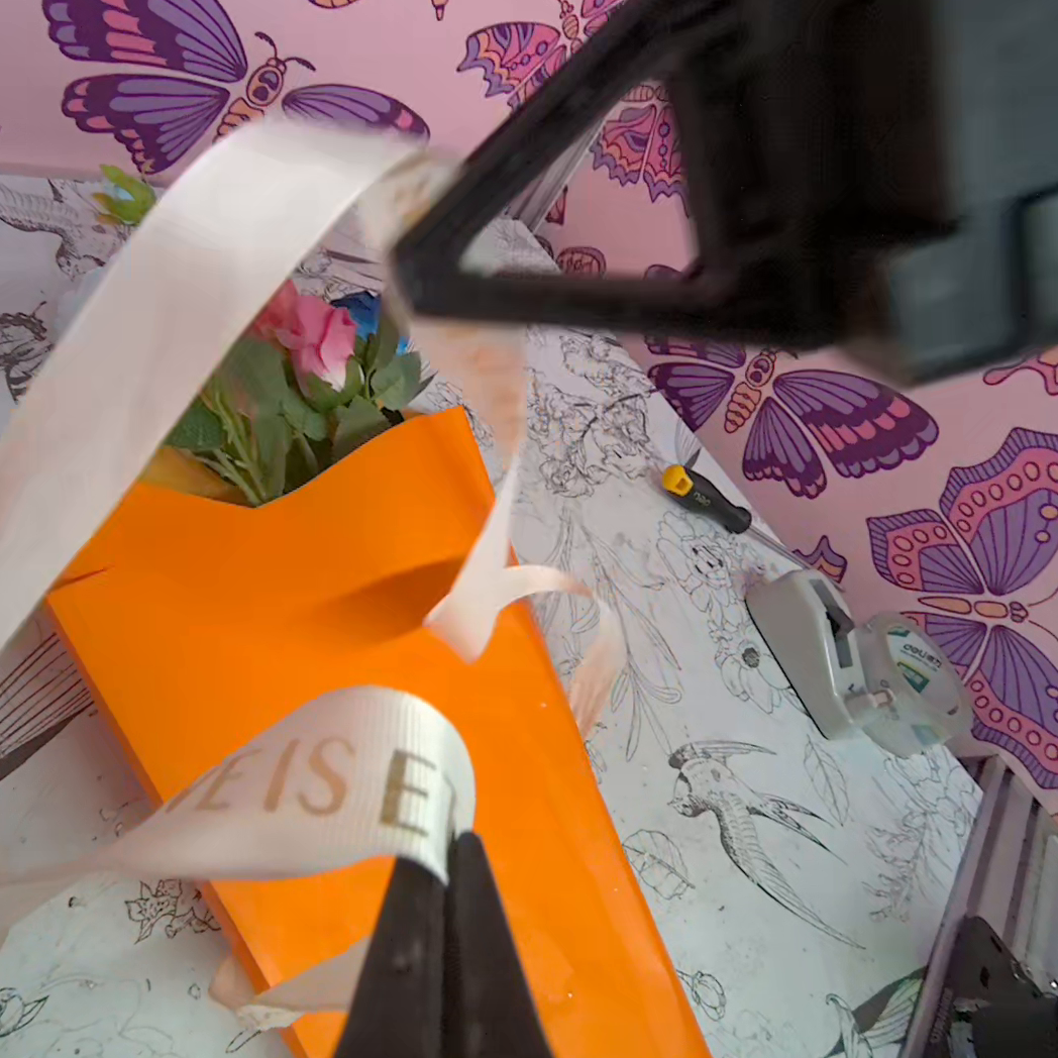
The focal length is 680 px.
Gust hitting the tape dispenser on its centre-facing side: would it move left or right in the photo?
right
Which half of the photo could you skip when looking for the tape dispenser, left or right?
left
